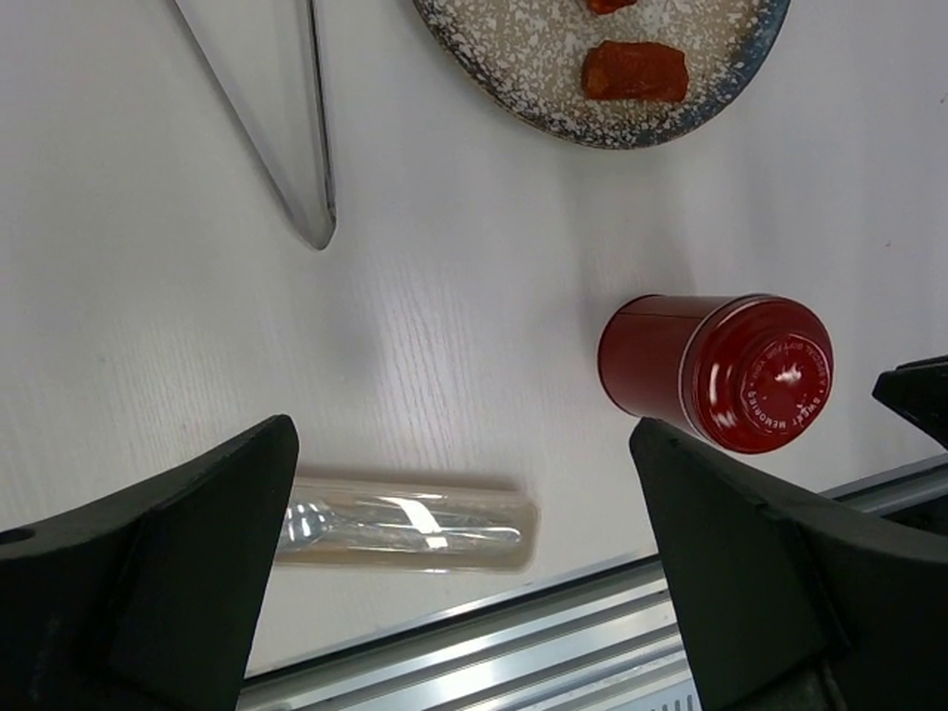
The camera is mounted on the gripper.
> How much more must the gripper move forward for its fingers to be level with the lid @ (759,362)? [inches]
4.0
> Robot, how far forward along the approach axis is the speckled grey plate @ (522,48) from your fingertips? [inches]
11.2
